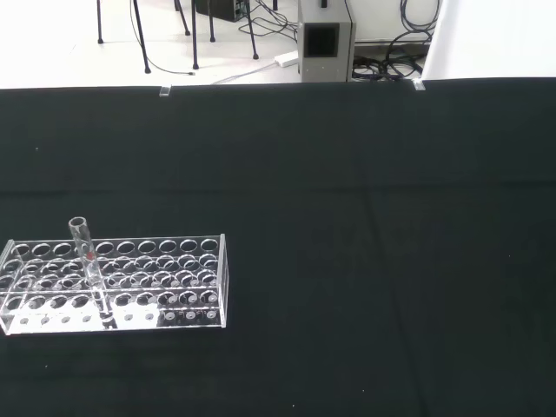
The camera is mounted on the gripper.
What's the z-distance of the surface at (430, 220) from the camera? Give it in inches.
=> 29.8
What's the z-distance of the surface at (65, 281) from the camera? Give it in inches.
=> 24.3
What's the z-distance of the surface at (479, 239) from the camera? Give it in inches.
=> 28.6
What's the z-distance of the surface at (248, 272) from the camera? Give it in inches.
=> 26.8
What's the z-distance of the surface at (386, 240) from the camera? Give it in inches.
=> 28.5
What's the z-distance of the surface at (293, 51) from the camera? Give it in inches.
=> 110.5
